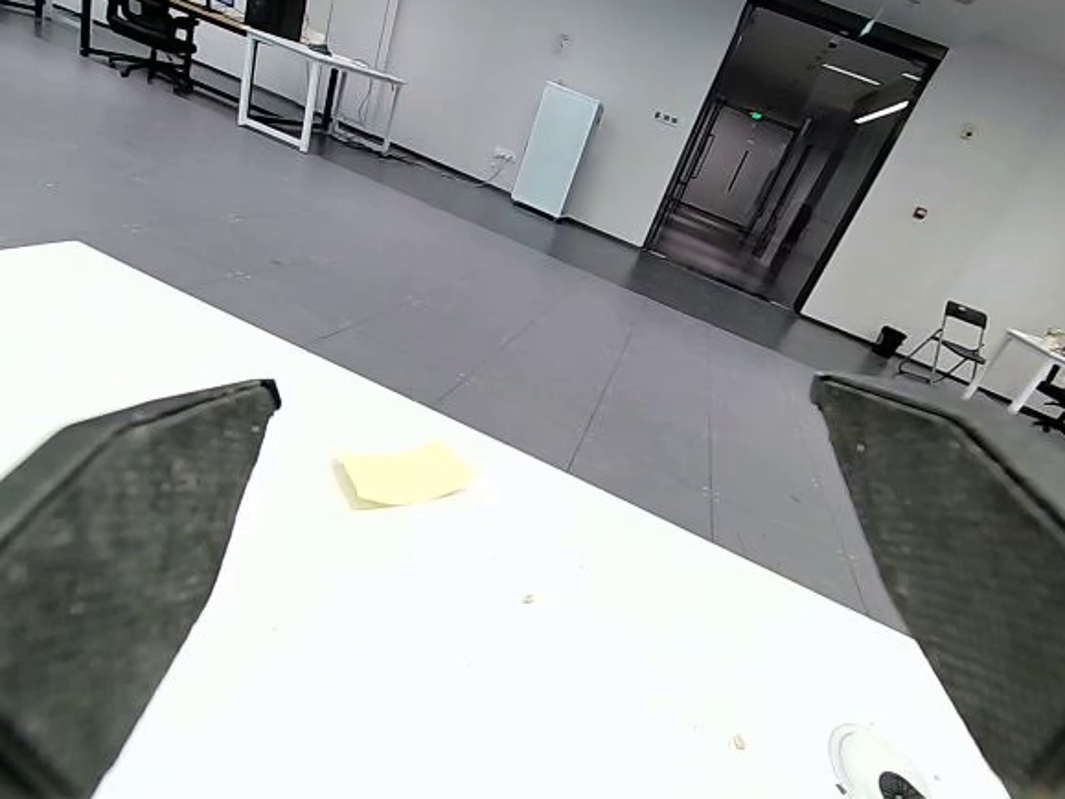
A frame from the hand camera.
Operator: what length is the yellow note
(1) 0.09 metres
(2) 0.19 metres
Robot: (1) 0.09 metres
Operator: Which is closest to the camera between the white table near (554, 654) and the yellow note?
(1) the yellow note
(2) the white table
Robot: (2) the white table
